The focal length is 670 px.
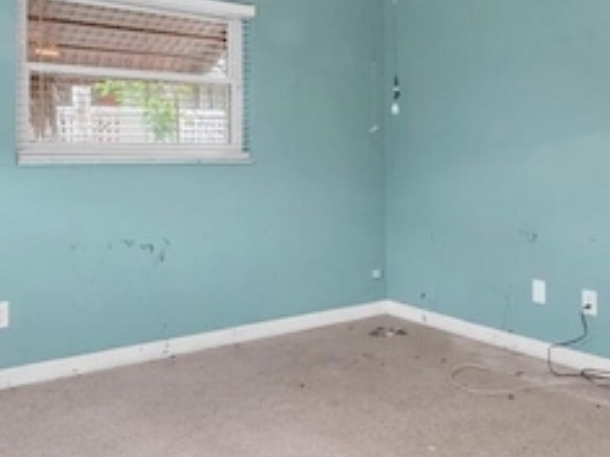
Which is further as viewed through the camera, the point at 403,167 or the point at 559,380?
the point at 403,167

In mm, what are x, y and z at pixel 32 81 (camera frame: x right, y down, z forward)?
(-1313, -733, 3268)

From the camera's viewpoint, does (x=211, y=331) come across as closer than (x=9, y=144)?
No

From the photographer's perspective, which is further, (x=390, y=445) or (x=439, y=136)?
(x=439, y=136)

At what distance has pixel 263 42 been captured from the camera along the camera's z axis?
3864mm

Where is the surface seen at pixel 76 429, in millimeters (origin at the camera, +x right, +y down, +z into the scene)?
(-871, 747, 2782)

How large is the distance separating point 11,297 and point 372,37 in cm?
261

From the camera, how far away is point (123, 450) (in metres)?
2.59

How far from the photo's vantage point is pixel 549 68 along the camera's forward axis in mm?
3388

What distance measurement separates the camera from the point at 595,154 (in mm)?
3230

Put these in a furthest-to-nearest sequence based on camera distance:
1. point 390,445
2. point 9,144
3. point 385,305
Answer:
1. point 385,305
2. point 9,144
3. point 390,445

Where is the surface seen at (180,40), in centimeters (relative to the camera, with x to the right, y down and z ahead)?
(-68, -106, 366)

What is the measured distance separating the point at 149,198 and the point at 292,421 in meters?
1.43

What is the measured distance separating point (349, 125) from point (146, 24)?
4.64ft

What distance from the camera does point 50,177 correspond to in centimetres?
329

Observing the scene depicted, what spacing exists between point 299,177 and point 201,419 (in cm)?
169

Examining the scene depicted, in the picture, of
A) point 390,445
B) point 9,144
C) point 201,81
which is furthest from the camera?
point 201,81

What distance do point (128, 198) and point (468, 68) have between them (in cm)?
205

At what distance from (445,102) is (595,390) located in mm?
1815

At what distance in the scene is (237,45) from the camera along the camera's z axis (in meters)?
3.82

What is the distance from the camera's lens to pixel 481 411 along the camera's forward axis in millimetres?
2869

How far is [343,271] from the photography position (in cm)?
435

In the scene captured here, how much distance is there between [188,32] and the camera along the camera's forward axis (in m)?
3.68
